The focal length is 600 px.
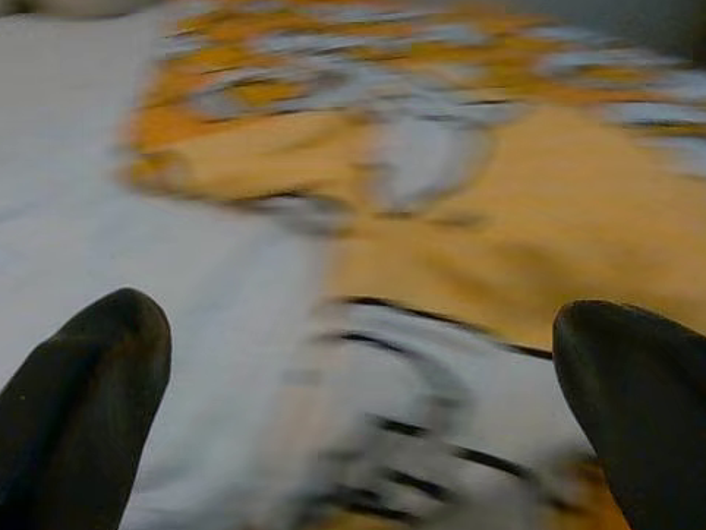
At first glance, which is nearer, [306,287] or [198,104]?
[306,287]

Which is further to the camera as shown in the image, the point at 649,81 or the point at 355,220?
the point at 649,81

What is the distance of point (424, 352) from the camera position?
330mm

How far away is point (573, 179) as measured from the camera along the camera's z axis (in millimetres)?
375

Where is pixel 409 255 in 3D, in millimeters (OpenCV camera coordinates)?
(35, -6, 375)

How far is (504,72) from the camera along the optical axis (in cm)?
83.8

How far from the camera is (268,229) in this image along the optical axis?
0.436m

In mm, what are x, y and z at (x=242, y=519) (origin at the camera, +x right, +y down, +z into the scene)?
(-56, 128, 295)

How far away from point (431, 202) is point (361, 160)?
0.069 meters

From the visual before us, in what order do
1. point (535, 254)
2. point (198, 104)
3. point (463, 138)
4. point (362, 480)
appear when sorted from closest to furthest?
1. point (362, 480)
2. point (535, 254)
3. point (463, 138)
4. point (198, 104)

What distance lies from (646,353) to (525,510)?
0.261m

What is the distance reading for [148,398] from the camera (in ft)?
0.305

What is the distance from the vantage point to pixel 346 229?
39.7 centimetres

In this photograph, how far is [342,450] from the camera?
299mm

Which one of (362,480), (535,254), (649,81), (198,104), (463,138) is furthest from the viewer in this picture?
(649,81)

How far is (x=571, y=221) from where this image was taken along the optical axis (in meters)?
0.358

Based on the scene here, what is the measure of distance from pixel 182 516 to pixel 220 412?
5.4cm

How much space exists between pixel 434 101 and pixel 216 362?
0.863 feet

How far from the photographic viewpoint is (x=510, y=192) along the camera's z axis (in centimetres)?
38.3

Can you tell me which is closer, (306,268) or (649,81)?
(306,268)

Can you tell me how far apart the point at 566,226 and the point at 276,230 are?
0.198 meters

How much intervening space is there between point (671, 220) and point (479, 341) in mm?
127

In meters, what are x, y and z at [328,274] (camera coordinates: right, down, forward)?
(-0.015, 0.006, 0.366)
